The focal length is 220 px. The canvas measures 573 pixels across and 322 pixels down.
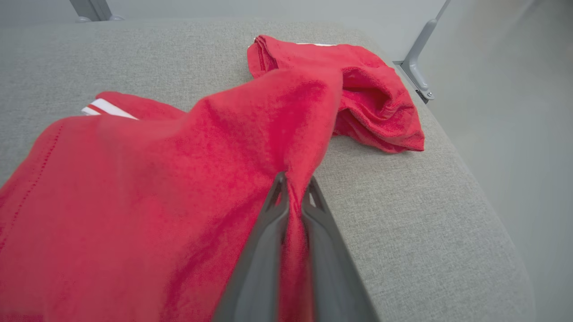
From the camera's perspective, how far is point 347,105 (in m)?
0.171

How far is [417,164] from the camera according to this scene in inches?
8.69

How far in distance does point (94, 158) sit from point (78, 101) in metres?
0.103

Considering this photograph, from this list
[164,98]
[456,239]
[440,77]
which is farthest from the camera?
[440,77]

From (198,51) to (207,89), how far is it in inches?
2.73

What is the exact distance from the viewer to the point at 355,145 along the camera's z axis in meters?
0.219

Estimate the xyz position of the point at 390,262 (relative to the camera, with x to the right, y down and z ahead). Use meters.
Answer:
(0.079, 0.078, 0.168)

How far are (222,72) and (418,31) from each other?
0.812 metres

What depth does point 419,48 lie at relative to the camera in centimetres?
80.1

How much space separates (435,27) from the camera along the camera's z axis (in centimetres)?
76.3

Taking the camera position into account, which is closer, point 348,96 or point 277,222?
point 277,222

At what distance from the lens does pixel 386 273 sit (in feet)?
0.538

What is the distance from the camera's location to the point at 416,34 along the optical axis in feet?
2.503

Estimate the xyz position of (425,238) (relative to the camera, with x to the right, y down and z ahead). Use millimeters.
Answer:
(115, 65, 182)

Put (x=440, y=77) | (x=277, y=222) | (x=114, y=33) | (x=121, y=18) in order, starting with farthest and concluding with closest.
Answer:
(x=440, y=77)
(x=121, y=18)
(x=114, y=33)
(x=277, y=222)

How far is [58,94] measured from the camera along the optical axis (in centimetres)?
19.7

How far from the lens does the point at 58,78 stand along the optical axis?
207 mm

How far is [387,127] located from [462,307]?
0.486 feet

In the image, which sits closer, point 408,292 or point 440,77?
point 408,292

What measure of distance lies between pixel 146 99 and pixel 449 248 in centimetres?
28.6

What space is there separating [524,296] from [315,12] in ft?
2.331

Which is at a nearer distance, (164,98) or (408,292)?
(408,292)

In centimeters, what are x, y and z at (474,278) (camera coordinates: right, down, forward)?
(14.9, 9.4, 17.0)
